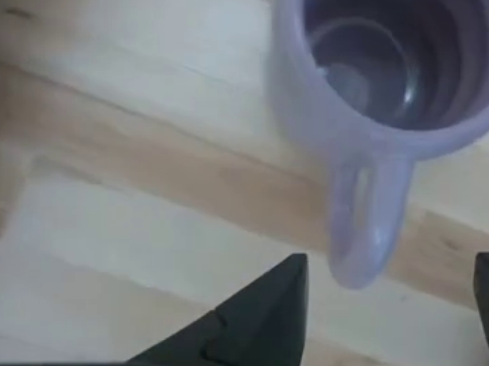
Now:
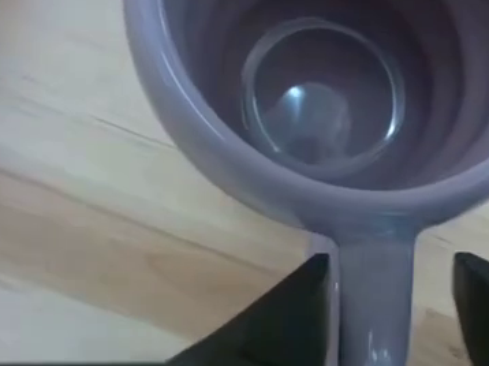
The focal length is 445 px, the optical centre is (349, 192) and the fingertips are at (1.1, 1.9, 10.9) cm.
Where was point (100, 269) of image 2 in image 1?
[188, 179]
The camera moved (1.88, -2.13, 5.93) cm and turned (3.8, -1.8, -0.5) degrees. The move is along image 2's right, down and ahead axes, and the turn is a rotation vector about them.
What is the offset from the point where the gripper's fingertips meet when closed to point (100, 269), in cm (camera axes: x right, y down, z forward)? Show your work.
Match in image 1: (188, 179)
Lens distortion: small
Corrected for the turn = (188, 179) rotated by (-3.8, 1.8, 0.5) degrees = (204, 207)
Parallax in x = 204 − 100 = 104 px
Pixels from centre = 204 − 349 = -145 px
Depth = (focal length × move right − pixels from centre × move ahead) / parallax = (445 × 1.88 − (-145) × 5.93) / 104 = (836.6 − (-859.85)) / 104 = 1696.45 / 104 = 16.3 cm
Right of the camera = (x − centre x) × depth / focal length = (100 − 349) × 16.3 / 445 = -9.1 cm
Down from the camera = (y − centre y) × depth / focal length = (269 − 192) × 16.3 / 445 = 2.8 cm
From the fingertips = (right, down, depth) − fingertips = (-9.1, 2.8, 16.3) − (1.1, 1.9, 10.9) = (-10.2, 0.9, 5.4) cm
Between the fingers? no
